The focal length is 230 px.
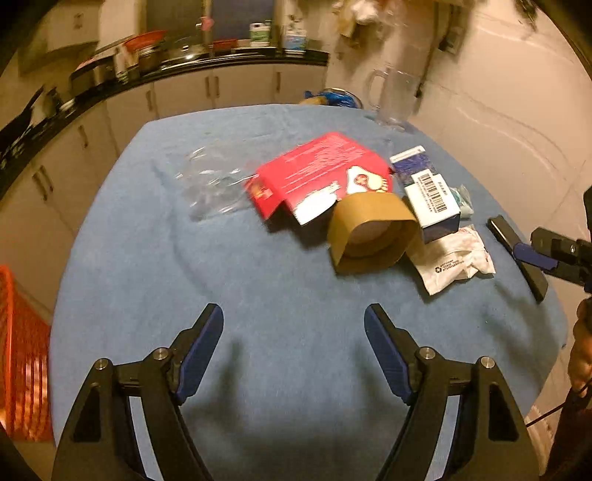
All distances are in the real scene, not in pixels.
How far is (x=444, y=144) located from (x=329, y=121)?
1.396 ft

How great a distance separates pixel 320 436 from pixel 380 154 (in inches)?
15.31

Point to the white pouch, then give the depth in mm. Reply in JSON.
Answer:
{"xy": [453, 259], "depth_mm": 176}

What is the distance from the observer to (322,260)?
195 millimetres

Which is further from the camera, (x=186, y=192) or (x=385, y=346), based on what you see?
(x=186, y=192)

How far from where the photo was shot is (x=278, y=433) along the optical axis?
105 millimetres

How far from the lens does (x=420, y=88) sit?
21.42 inches

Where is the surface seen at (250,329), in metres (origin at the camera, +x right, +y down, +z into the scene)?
(-0.031, 0.058, 0.151)

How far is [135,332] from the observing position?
0.436 feet

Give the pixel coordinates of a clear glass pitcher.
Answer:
[392, 98]

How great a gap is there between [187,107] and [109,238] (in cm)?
129.5

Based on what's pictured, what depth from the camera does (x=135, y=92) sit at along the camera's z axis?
0.854 metres

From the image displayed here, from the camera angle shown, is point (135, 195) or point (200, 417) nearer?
point (200, 417)

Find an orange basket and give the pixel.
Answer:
(22, 355)

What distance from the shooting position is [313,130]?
14.86 inches

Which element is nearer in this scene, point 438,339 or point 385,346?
point 385,346

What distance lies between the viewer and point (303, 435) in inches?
4.15

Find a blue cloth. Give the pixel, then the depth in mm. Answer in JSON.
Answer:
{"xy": [155, 229], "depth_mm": 199}

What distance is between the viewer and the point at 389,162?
0.332 meters

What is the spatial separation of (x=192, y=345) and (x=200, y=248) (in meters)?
0.127

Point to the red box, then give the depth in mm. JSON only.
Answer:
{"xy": [318, 168], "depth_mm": 205}

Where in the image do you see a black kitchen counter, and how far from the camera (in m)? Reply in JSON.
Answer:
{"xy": [221, 61], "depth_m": 0.922}

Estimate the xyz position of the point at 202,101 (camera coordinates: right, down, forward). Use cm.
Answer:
(-54.9, -87.0, 107.5)
